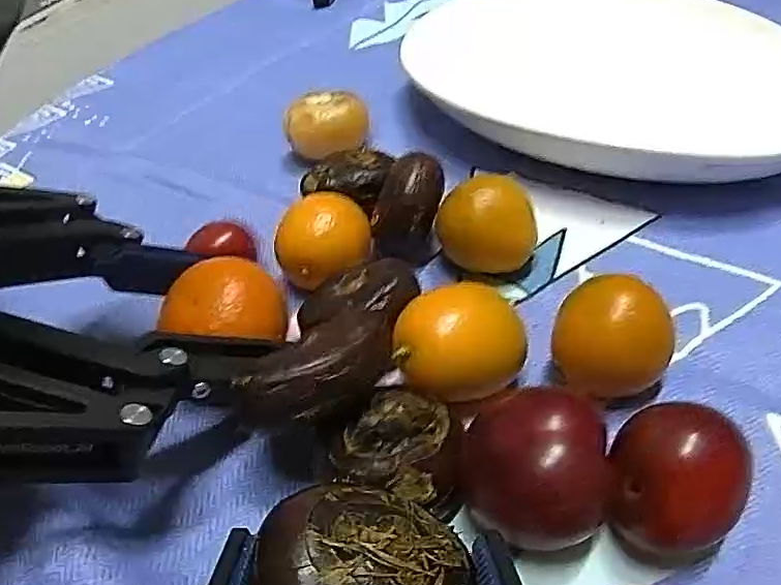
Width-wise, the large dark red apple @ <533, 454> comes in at 36 millimetres.
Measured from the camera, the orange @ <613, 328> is 169 millimetres away.
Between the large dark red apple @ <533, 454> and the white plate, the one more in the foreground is the large dark red apple.
